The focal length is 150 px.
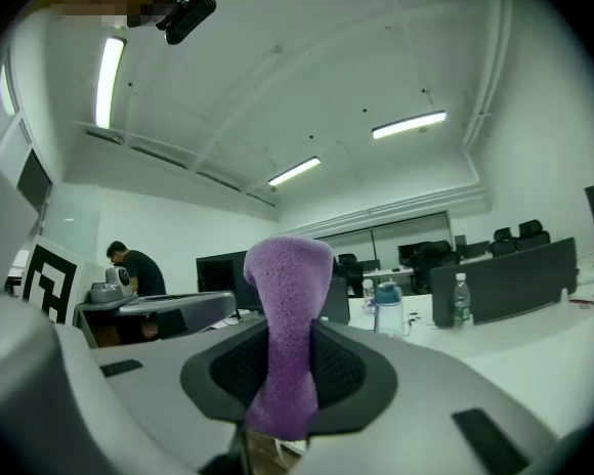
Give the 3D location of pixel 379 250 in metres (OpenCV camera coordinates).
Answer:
(1.957, 0.293, 3.441)

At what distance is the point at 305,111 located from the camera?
214.0 cm

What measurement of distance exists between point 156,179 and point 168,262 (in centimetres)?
163.8

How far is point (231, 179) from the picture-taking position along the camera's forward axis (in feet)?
12.514

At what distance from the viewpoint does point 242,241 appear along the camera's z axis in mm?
3656

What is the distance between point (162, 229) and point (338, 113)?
3.648 meters

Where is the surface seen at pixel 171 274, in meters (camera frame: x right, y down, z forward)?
(-2.153, 0.632, 2.157)

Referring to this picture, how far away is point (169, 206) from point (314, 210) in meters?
3.379

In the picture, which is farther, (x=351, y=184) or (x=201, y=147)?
(x=351, y=184)

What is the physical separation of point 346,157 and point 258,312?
3506 mm

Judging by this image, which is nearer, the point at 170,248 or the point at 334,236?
the point at 170,248

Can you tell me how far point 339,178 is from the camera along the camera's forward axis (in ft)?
12.201

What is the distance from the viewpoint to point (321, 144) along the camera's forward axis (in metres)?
2.900

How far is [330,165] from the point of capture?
3499 mm

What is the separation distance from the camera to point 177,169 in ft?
8.705

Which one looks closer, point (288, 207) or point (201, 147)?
point (201, 147)

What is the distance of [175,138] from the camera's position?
7.050ft
